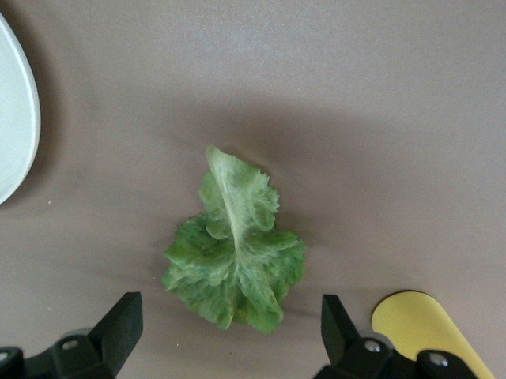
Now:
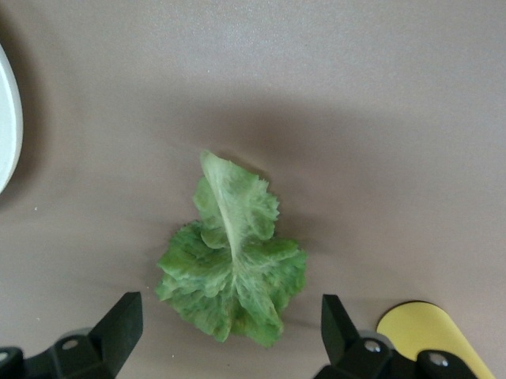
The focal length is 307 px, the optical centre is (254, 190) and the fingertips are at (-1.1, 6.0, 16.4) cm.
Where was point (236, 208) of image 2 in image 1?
[239, 200]
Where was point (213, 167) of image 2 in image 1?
[218, 161]
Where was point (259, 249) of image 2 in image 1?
[260, 240]
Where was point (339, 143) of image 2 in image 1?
[335, 140]
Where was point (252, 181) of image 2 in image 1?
[254, 175]
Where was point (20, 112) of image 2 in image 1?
[38, 110]
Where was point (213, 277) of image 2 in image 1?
[217, 266]
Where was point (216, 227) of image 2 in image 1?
[220, 218]
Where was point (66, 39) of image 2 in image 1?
[81, 43]
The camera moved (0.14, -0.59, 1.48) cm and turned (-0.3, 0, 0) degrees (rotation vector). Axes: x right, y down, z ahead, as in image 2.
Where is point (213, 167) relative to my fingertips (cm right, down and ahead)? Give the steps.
Same point in image 1: (218, 161)
Lens distortion: small
With the camera's turn undone = (218, 161) rotated by (0.3, 0, 0) degrees = (218, 159)
Shift in y = 159 − 167 = -8 px, too small to triangulate
Depth by eye ≈ 18.8 cm
Right of the camera = (x − centre x) × depth / focal length = (213 − 254) × 18.8 / 307 = -2.5 cm
Down from the camera = (y − centre y) × depth / focal length = (167 − 190) × 18.8 / 307 = -1.4 cm
From the fingertips = (right, down, depth) − fingertips = (-2.5, -1.4, 18.8) − (-1.1, 6.0, 16.4) = (-1.4, -7.4, 2.4) cm
Between the fingers? no
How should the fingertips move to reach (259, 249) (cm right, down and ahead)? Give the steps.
Same point in image 1: (260, 240)
Lens distortion: small
With the camera's turn undone = (260, 240) rotated by (0.3, 0, 0) degrees = (260, 238)
Shift in y = 238 − 249 = -11 px
Pixels from centre = 238 − 190 = 48 px
Depth = (focal length × move down − pixels from centre × move ahead) / shift = (307 × (-0.59) − 48 × 1.48) / (-11) = (-181.13 − 71.04) / (-11) = -252.17 / (-11) = 22.9 cm
Right of the camera = (x − centre x) × depth / focal length = (259 − 254) × 22.9 / 307 = 0.4 cm
Down from the camera = (y − centre y) × depth / focal length = (249 − 190) × 22.9 / 307 = 4.4 cm
From the fingertips = (right, down, depth) − fingertips = (0.4, 4.4, 22.9) − (-1.1, 6.0, 16.4) = (1.5, -1.6, 6.5) cm
Between the fingers? no
